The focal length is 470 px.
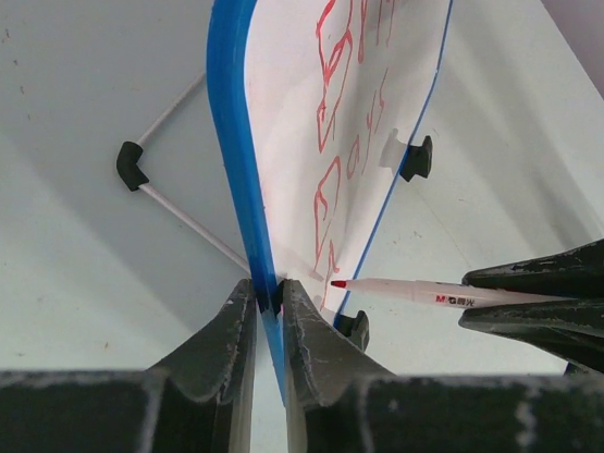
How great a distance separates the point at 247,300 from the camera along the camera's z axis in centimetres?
12.1

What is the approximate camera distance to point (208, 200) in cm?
26.8

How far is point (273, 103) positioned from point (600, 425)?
9.6 centimetres

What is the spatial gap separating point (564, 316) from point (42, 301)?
0.21 meters

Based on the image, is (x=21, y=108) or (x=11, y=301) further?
(x=21, y=108)

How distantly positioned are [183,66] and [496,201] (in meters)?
0.30

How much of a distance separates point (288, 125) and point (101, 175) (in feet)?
0.49

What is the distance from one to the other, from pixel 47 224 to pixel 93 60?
0.326 ft

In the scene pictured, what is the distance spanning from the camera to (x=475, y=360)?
35.5 centimetres

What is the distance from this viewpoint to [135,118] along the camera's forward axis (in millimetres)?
258

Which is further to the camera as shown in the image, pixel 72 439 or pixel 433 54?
pixel 433 54

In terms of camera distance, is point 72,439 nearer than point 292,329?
Yes

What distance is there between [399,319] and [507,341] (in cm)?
11.9

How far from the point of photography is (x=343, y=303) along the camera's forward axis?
285 millimetres

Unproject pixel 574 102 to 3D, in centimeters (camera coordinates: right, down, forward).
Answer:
(33.3, -15.2, 59.2)

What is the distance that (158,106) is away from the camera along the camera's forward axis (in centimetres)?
26.9

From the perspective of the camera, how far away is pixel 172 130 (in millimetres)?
268

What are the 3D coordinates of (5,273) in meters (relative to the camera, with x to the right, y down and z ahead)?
(-0.132, 0.021, 0.200)

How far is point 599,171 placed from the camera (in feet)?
1.88

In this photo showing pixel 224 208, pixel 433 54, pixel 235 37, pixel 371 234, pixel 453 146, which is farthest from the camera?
pixel 453 146

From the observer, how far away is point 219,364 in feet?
0.26

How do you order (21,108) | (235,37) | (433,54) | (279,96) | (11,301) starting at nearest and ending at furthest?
(235,37)
(279,96)
(11,301)
(21,108)
(433,54)

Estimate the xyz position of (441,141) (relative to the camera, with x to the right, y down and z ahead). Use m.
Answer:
(0.119, -0.074, 0.412)
